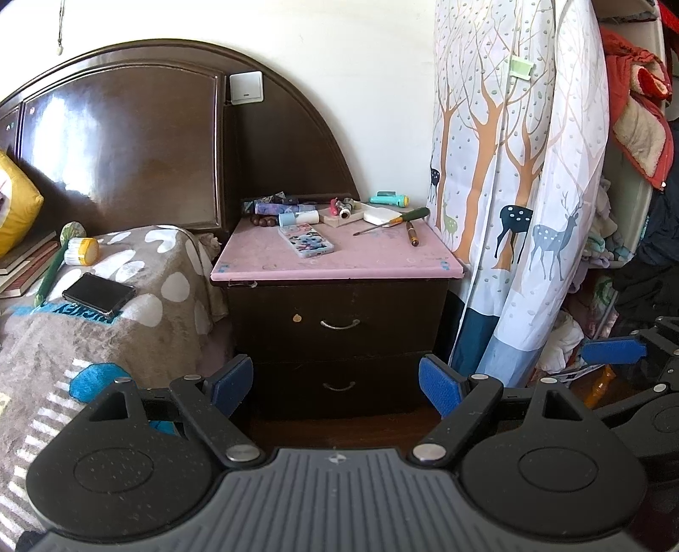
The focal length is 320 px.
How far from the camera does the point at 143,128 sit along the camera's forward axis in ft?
2.00

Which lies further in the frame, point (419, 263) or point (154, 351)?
point (419, 263)

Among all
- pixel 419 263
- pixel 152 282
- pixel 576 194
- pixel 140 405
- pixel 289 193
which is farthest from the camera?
pixel 289 193

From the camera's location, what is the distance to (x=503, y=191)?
494 millimetres

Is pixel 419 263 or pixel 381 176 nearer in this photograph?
pixel 419 263

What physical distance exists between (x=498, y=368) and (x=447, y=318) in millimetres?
172

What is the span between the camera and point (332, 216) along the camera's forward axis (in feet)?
2.48

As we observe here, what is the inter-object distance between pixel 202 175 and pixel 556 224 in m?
0.72

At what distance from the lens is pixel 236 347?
72.5 centimetres

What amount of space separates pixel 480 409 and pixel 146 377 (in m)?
0.45

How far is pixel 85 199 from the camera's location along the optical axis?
64.0cm

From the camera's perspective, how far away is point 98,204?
64.7 cm

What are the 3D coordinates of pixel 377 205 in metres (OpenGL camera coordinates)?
(0.118, 0.222, -0.891)

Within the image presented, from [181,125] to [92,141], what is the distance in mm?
285

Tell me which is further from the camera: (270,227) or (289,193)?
(289,193)

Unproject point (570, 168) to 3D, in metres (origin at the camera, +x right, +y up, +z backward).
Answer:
(0.369, 0.180, -0.375)

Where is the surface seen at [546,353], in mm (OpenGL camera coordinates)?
(543, -180, -677)

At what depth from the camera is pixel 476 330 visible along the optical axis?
25.27 inches

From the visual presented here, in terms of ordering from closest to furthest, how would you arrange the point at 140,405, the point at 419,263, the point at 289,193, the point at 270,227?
the point at 140,405 < the point at 419,263 < the point at 270,227 < the point at 289,193

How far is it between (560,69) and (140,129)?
0.89 meters

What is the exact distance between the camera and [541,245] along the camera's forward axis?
1.499 feet

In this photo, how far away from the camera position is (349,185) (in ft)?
2.82

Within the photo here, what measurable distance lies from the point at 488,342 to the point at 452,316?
10.2cm
